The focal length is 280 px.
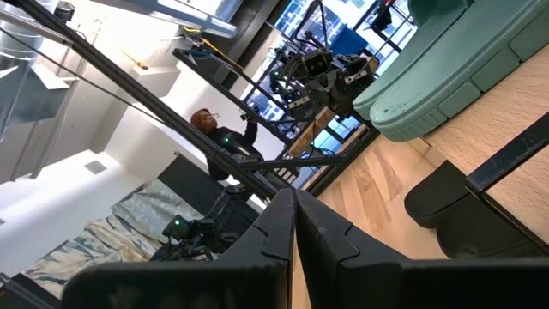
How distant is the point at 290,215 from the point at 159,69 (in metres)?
4.197

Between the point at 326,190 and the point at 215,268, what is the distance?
770 millimetres

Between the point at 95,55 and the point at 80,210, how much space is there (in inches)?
123.94

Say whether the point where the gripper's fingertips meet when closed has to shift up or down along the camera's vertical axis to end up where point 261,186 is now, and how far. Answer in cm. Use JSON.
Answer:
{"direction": "down", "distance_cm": 7.4}

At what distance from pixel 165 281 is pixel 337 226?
5.1cm

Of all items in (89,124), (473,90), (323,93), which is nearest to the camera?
(473,90)

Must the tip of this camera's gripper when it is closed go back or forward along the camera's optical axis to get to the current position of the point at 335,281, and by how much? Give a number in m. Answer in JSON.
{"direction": "back", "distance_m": 0.044}

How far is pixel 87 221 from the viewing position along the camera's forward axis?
3129 mm

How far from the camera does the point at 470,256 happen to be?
0.854 feet

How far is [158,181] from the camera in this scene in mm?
3559

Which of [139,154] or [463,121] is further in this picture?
[139,154]

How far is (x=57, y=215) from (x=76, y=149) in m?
1.063

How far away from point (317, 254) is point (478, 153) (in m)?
0.133

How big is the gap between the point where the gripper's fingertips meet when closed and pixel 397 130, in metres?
0.140

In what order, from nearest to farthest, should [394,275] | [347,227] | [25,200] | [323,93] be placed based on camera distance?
[394,275] → [347,227] → [323,93] → [25,200]

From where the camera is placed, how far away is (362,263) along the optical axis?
58mm

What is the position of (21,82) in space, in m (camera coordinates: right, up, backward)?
(-2.190, 0.625, -2.413)

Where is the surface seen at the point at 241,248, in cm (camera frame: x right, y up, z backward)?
(-0.7, -2.1, -6.3)

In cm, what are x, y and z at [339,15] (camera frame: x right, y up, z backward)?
(85.8, 183.5, -366.6)

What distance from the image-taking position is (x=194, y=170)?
3546 mm

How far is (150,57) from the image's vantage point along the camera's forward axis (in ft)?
11.319

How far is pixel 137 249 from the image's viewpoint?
3.015 metres

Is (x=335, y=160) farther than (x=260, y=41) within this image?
No

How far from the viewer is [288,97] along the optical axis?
61.8 centimetres

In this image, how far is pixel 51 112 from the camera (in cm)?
290.9

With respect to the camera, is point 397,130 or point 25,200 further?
point 25,200

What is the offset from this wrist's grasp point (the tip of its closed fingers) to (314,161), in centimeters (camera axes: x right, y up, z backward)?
(10.0, -0.1, -66.2)
